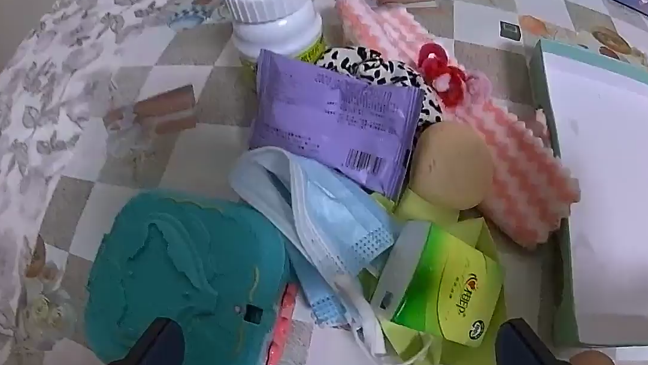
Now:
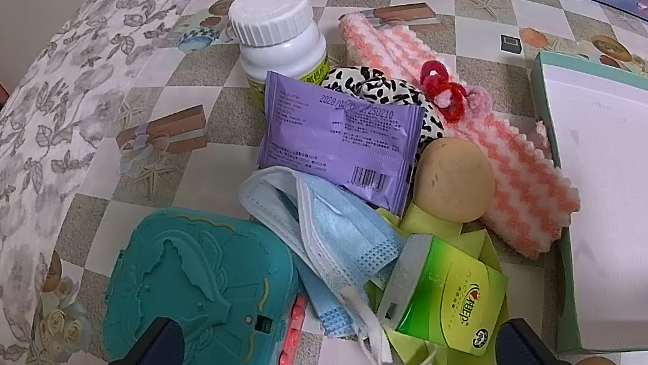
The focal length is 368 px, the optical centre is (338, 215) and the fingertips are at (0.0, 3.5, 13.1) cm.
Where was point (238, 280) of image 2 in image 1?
[227, 267]
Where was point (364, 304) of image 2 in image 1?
[358, 293]
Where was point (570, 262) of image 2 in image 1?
[568, 254]
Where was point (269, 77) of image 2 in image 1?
[262, 54]
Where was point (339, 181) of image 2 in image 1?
[333, 164]
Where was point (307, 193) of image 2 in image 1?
[300, 176]
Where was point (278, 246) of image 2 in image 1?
[269, 230]
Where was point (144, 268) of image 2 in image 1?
[127, 253]
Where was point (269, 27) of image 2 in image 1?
[264, 3]
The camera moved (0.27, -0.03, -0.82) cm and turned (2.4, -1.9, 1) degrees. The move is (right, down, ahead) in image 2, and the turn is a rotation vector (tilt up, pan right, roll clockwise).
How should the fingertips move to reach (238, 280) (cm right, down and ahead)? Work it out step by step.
Same point in image 1: (227, 267)
Lens distortion: small
Without the rotation = (227, 267) rotated by (-2.4, 1.9, -1) degrees = (241, 284)
Shift in y = 284 - 280 = 4 px, too small to triangulate
Depth by eye ≈ 13.8 cm
Right of the camera ≈ -3.9 cm
Down from the camera ≈ 2.5 cm
From the fingertips = (right, down, depth) - fingertips = (-3.9, 2.5, 13.8) - (0.0, 3.5, 13.1) = (-3.9, -1.0, 0.7) cm
Would the fingertips close on that exact spot? maybe
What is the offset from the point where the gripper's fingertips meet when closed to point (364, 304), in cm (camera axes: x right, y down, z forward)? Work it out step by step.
Same point in image 1: (358, 293)
Lens distortion: small
Without the rotation = (358, 293) rotated by (-2.4, 1.9, -1) degrees = (372, 309)
Shift in x = 372 - 364 = 8 px, too small to triangulate
Depth by eye ≈ 16.0 cm
Right of the camera = (x - centre x) × depth / focal length = (364 - 338) × 16.0 / 368 = 1.1 cm
Down from the camera = (y - centre y) × depth / focal length = (304 - 215) × 16.0 / 368 = 3.9 cm
From the fingertips = (right, down, depth) - fingertips = (1.1, 3.9, 16.0) - (0.0, 3.5, 13.1) = (1.1, 0.4, 2.9) cm
Would the fingertips close on that exact spot? no
